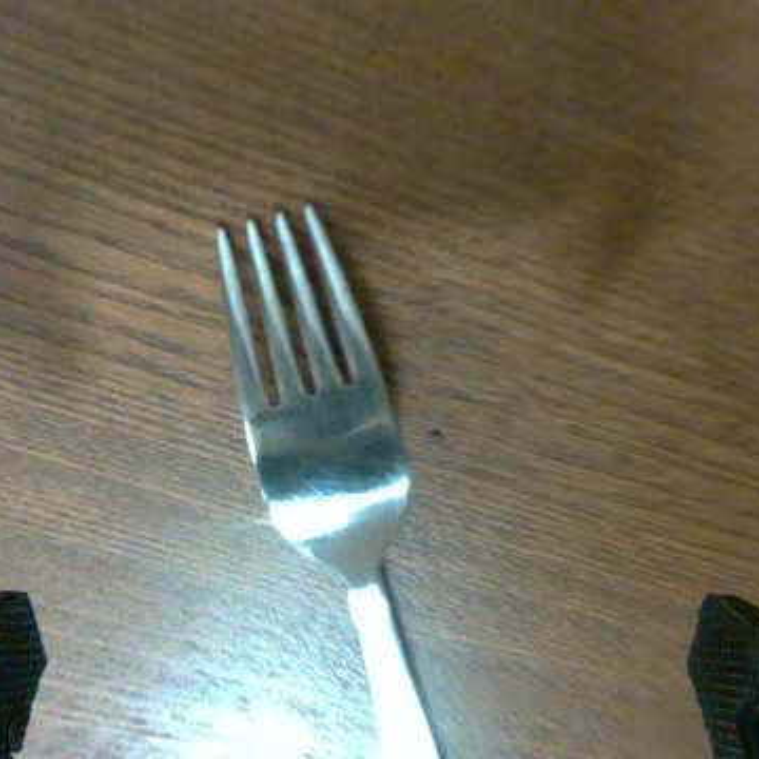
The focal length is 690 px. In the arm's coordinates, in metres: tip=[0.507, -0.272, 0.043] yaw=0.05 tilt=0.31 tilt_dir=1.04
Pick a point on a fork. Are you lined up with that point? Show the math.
Fork: at (325, 439)
Spot straight below the gripper: (328, 537)
Error right in the image ≈ 0.000 m
Error up in the image ≈ 0.019 m
Image right, in the arm's axes = (cos(yaw), sin(yaw)) = (cos(0.05), sin(0.05)) = (0.999, 0.050)
Image up, in the arm's axes = (-sin(yaw), cos(yaw)) = (-0.050, 0.999)
Move = error right × image right + error up × image up = 0.000 × (0.999, 0.050) + 0.019 × (-0.050, 0.999) = (-0.001, 0.019) m
Goal = tip + move = (0.507, -0.272) + (-0.001, 0.019) = (0.506, -0.253) m
Distance to move = √((-0.001)² + 0.019²) = 0.019 m
Lined up (within 0.02 m)? 0.019 < 0.02, so yes
